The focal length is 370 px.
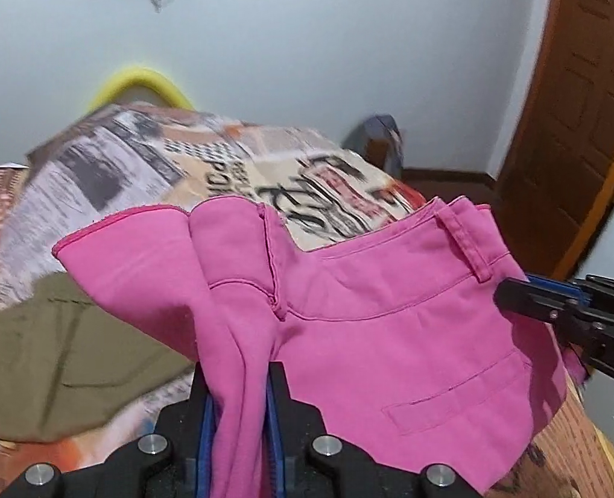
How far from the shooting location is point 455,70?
1.700 metres

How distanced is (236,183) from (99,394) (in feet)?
1.296

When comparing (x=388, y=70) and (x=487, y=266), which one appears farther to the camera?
(x=388, y=70)

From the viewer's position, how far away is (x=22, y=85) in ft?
3.160

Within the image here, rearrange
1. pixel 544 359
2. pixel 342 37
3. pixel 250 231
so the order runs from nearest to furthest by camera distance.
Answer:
pixel 250 231 < pixel 544 359 < pixel 342 37

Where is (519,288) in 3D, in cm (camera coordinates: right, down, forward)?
(12.3, 1.9, 18.7)

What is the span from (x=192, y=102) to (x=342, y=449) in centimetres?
147.0

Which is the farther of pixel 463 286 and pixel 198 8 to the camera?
pixel 198 8

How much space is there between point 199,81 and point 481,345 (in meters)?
1.401

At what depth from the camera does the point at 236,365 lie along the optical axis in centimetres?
10.1

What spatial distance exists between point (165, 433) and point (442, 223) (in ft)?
0.623

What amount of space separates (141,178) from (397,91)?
4.899ft

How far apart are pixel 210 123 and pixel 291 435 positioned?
67.9 centimetres

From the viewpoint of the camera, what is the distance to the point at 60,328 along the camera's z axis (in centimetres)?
32.4

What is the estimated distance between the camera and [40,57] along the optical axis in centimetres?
94.1

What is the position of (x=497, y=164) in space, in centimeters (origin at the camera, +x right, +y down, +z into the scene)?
(128.9, -57.7, 219.9)

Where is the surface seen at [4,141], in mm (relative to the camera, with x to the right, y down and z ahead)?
(-1142, -460, 1043)

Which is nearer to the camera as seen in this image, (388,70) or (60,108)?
(60,108)

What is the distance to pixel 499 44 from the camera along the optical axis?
1.688 m

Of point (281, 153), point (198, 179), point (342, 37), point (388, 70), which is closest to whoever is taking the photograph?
point (198, 179)

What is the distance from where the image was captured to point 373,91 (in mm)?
1615

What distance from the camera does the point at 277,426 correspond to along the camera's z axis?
8.4cm

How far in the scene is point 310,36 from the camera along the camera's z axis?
4.401ft
